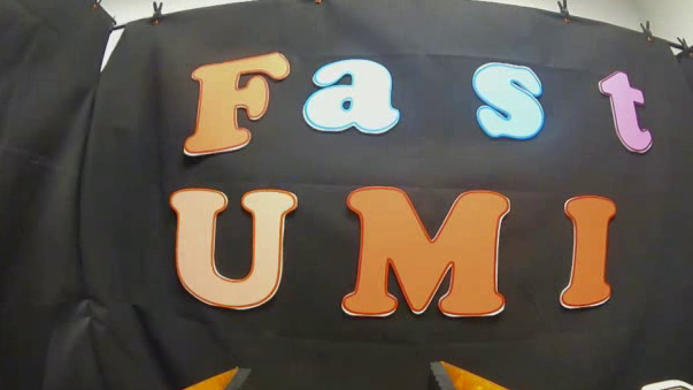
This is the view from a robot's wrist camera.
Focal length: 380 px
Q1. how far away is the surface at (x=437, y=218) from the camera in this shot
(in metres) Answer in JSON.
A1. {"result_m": 0.792}

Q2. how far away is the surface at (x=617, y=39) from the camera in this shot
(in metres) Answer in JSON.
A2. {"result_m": 0.844}

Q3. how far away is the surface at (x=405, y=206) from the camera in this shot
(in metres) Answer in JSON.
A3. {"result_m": 0.792}

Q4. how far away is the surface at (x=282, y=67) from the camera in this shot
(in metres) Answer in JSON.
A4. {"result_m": 0.909}

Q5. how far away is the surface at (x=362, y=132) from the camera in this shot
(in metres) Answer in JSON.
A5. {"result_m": 0.845}

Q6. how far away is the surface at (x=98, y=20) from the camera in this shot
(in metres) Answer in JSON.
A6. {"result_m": 0.941}

